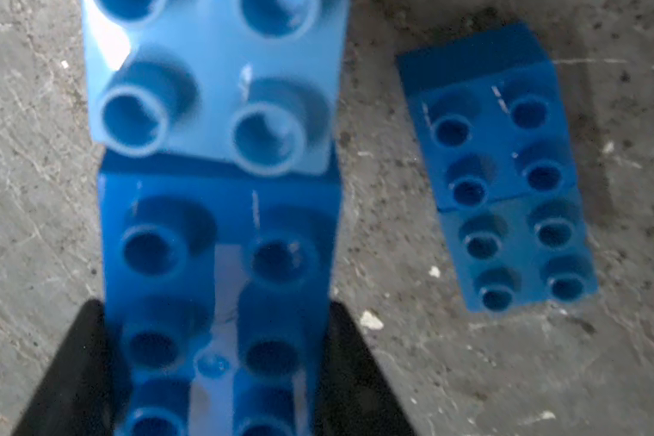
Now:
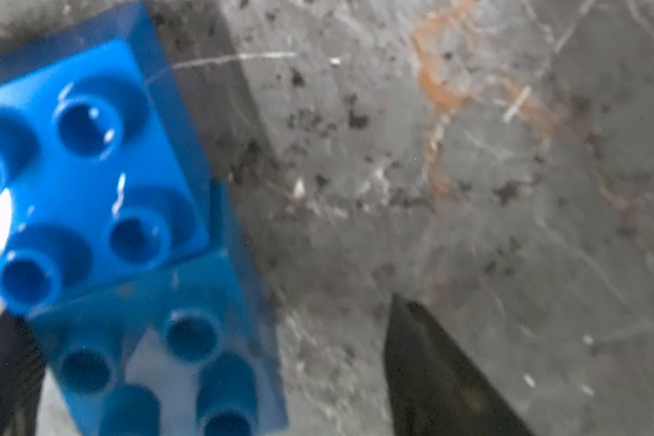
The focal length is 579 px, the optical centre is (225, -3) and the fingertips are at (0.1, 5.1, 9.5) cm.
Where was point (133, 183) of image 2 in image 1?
[548, 145]
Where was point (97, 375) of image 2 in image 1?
[489, 249]
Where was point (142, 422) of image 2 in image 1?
[507, 278]
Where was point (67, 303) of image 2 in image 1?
[486, 206]
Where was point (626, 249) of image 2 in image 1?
out of view
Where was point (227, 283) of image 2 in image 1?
[577, 205]
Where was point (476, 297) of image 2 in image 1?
out of view
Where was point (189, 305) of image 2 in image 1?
[558, 216]
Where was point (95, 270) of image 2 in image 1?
[508, 190]
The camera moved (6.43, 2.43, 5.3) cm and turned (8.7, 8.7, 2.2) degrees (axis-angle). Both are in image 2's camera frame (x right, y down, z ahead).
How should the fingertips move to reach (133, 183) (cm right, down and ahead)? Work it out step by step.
In image 1: (548, 145)
Lens distortion: small
With the camera's turn undone = (548, 145) rotated by (-8.7, -8.7, -2.2) degrees = (460, 218)
Parallax in x = 460 - 133 = 327 px
Pixels from centre = 460 - 225 = 235 px
Depth = (focal length × move right - pixels from centre × move ahead) / parallax = (579 × 6.43 - 235 × 5.3) / 327 = (3722.97 - 1245.5) / 327 = 2477.47 / 327 = 7.6 cm
Right of the camera = (x - centre x) × depth / focal length = (133 - 225) × 7.6 / 579 = -1.2 cm
Down from the camera = (y - centre y) × depth / focal length = (183 - (-3)) × 7.6 / 579 = 2.4 cm
From the fingertips = (right, down, depth) - fingertips = (-1.2, 2.4, 7.6) - (0.1, 5.1, 9.5) = (-1.3, -2.7, -1.9) cm
Between the fingers? no
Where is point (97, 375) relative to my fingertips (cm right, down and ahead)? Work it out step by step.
In image 1: (489, 249)
Lens distortion: small
With the camera's turn undone = (489, 249) rotated by (-8.7, -8.7, -2.2) degrees = (416, 334)
Parallax in x = 416 - 97 = 319 px
Pixels from centre = 416 - 225 = 191 px
Depth = (focal length × move right - pixels from centre × move ahead) / parallax = (579 × 6.43 - 191 × 5.3) / 319 = (3722.97 - 1012.3) / 319 = 2710.67 / 319 = 8.5 cm
Right of the camera ≈ -1.9 cm
Down from the camera ≈ 5.2 cm
From the fingertips = (right, down, depth) - fingertips = (-1.9, 5.2, 8.5) - (0.1, 5.1, 9.5) = (-2.0, 0.1, -1.0) cm
Between the fingers? yes
